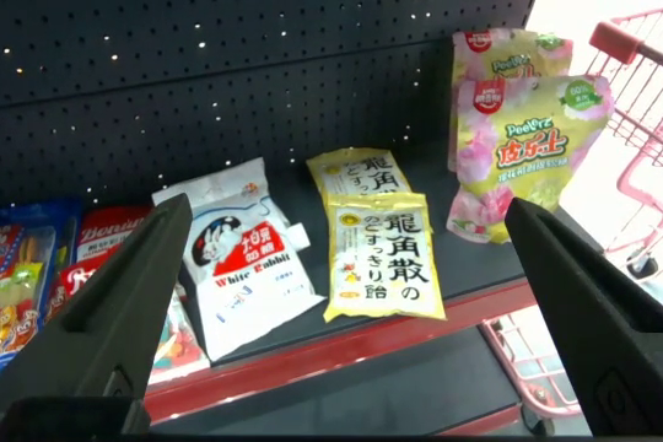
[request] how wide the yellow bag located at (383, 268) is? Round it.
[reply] Around 12 cm.
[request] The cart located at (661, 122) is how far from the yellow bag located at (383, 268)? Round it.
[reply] Around 35 cm.
